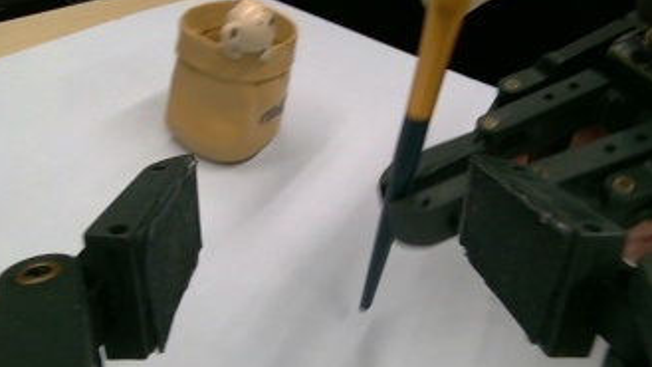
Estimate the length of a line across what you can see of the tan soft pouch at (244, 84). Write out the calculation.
Actual size ≈ 6.9 cm
Endpoints: (172, 72), (285, 91)
Apparent size = √((285 − 172)² + (91 − 72)²) = 115 px
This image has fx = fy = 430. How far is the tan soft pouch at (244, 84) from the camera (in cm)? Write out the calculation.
Depth = focal length × actual size / apparent size = 430 × 6.9 / 115 = 25.8 cm
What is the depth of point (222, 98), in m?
0.25
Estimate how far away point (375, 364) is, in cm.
19.7
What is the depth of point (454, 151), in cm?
16.0
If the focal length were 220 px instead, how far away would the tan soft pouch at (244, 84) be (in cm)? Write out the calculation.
Depth = focal length × actual size / apparent size = 220 × 6.9 / 115 = 13.2 cm
